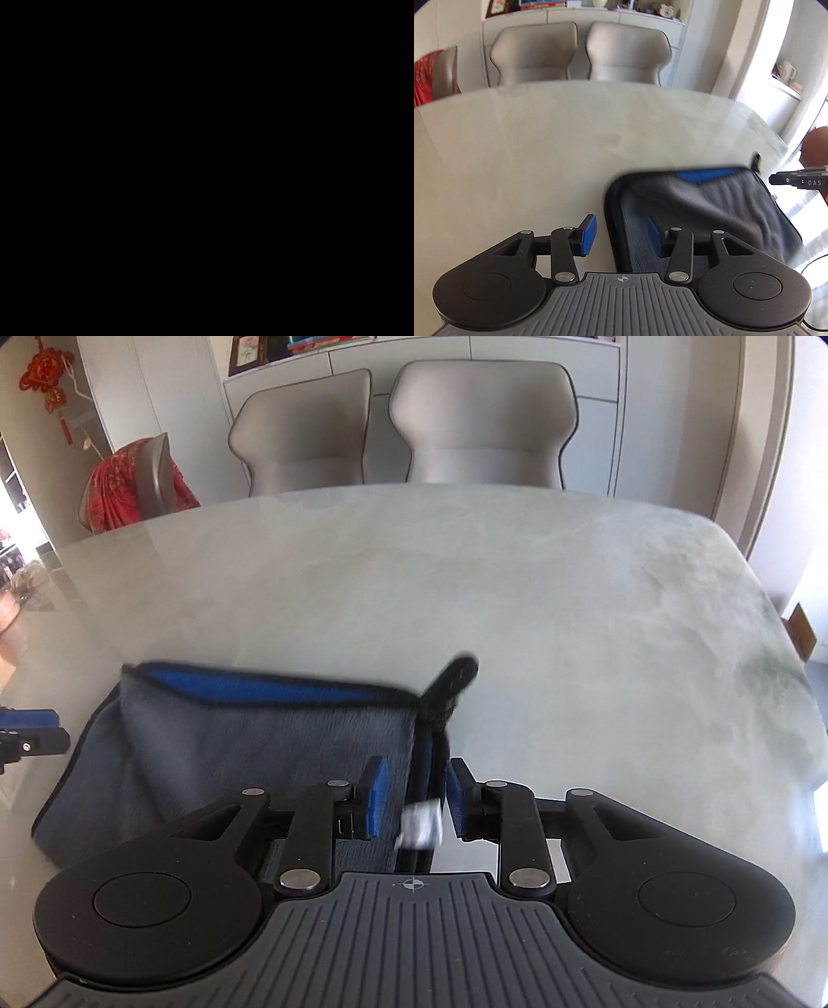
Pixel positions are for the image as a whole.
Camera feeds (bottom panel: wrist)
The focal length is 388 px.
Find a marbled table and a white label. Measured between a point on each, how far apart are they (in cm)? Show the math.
Marbled table: at (517, 594), depth ≈ 28.9 cm
White label: at (423, 824), depth ≈ 17.5 cm
Offset across the image ≈ 15.5 cm
Depth offset = 28.9 - 17.5 = 11.4 cm
Straight-line distance = √(offset across the image² + depth offset²) = √(15.5² + 11.4²) = 19.2 cm
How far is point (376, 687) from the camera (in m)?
0.24
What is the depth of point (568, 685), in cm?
23.0
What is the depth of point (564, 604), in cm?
27.9
